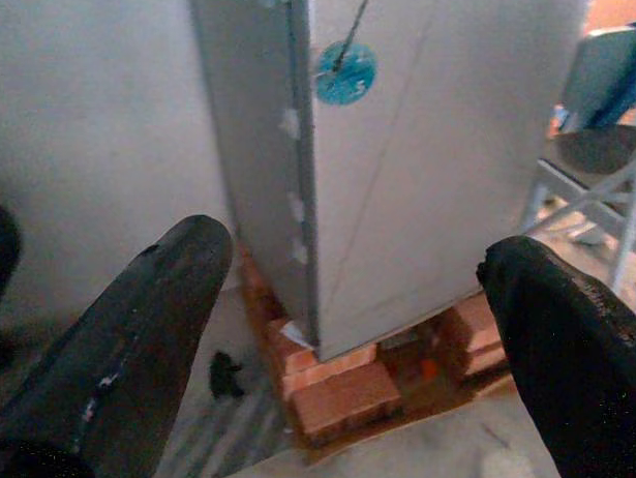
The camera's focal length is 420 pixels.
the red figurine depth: No red figurine in this image.
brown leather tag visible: NO.
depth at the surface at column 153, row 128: 90.4 centimetres.
